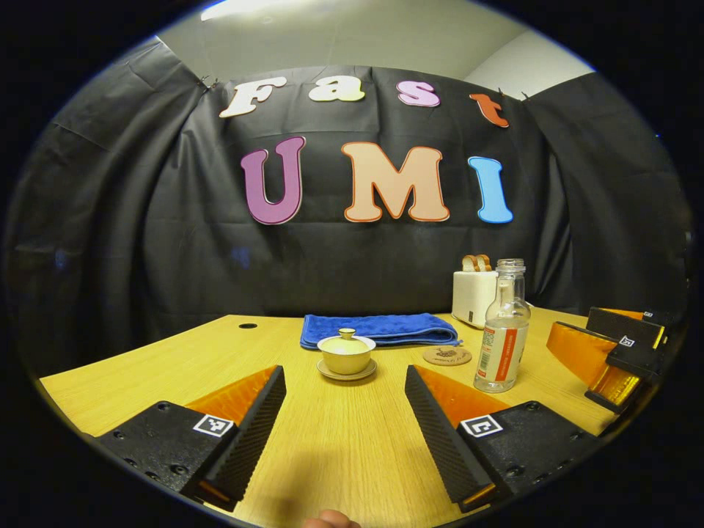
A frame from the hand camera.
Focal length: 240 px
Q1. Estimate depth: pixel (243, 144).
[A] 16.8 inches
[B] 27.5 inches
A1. B

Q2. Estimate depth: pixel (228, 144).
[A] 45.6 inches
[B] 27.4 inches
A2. B

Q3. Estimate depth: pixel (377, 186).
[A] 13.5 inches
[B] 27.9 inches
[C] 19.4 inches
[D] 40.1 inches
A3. B

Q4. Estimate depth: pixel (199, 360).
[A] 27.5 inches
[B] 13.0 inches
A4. B

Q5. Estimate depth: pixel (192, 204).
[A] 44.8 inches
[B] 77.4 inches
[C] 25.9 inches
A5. C

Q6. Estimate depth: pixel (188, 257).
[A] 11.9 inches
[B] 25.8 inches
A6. B

